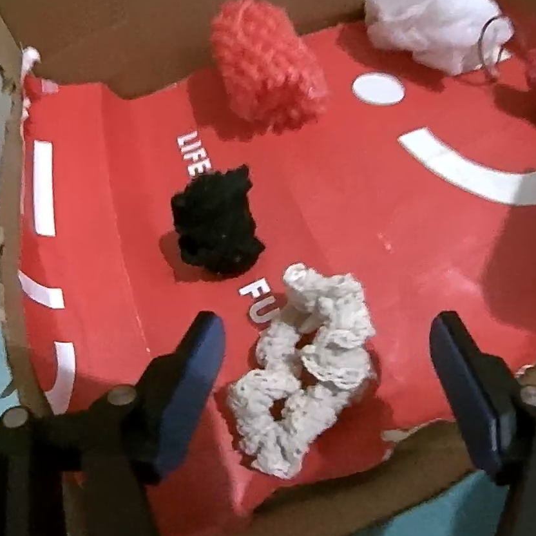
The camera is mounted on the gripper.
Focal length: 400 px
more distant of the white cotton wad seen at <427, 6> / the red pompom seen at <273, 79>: The white cotton wad
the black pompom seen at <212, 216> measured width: 3.2 centimeters
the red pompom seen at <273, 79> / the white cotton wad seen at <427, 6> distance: 10.9 centimeters
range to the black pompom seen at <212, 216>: 14.6 centimeters
